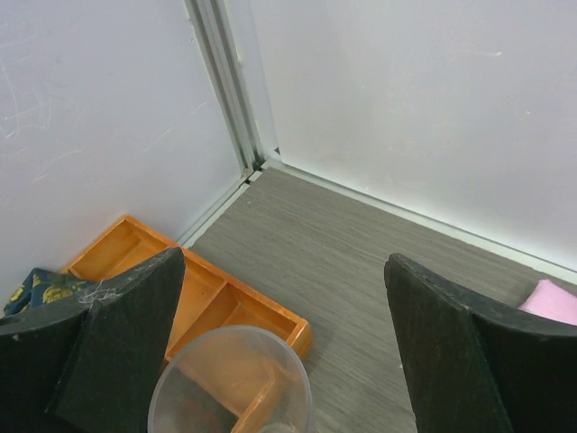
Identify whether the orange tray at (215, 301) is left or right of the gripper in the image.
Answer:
From what I can see, left.
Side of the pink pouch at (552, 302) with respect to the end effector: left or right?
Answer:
I'd say right.
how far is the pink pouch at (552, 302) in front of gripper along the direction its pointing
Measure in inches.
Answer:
I'd say 2.1 in.
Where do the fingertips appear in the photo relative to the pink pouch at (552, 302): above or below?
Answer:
The fingertips appear above the pink pouch at (552, 302) in the photo.
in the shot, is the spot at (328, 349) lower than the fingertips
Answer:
Yes.
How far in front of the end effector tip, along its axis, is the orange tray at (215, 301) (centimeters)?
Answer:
6.8 cm forward.
